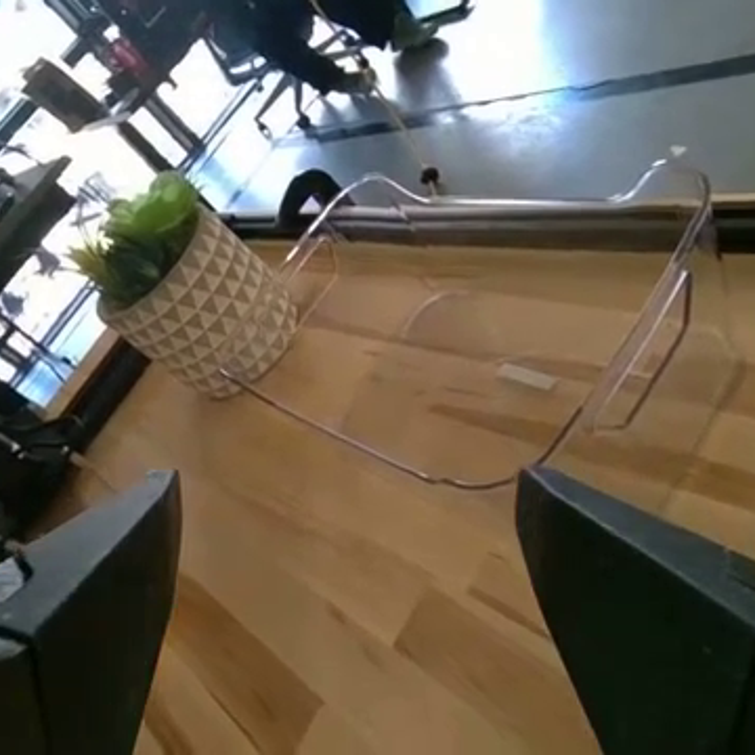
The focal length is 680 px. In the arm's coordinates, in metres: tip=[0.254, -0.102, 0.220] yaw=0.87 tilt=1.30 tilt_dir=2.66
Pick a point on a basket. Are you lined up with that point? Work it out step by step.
Basket: at (531, 357)
Where the gripper would land, going straight down: below the picture
Offset right in the picture ≈ -0.003 m
Offset up in the picture ≈ 0.253 m
Picture right, in the arm's axes = (cos(yaw), sin(yaw)) = (cos(0.87), sin(0.87)) = (0.645, 0.764)
Picture up, in the arm's axes = (-sin(yaw), cos(yaw)) = (-0.764, 0.645)
Move = offset right · picture right + offset up · picture up = -0.003 · (0.645, 0.764) + 0.253 · (-0.764, 0.645) = (-0.195, 0.161) m
Target = tip + move = (0.254, -0.102) + (-0.195, 0.161) = (0.059, 0.059) m
Length of the move = √((-0.195)² + 0.161²) = 0.253 m
Lined up (within 0.02 m)? 0.253 ≥ 0.02, so no
